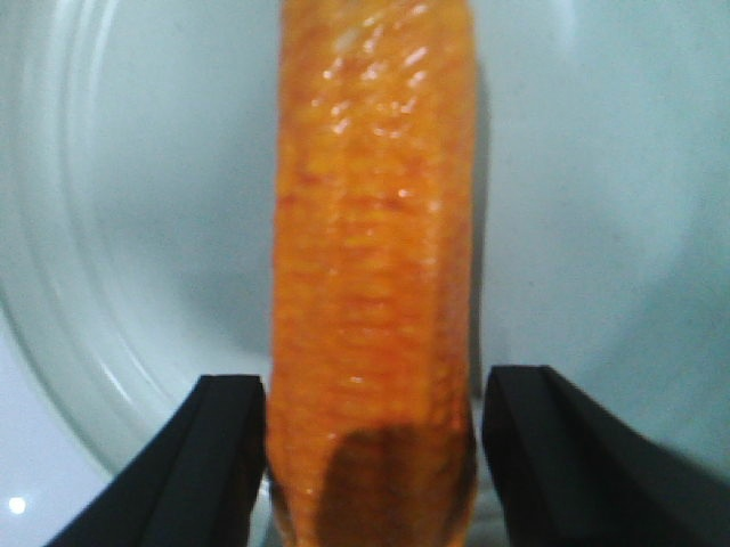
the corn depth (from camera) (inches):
4
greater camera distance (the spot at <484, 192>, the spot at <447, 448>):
spot at <484, 192>
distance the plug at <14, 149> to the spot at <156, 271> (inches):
Not in frame.
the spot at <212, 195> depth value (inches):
6
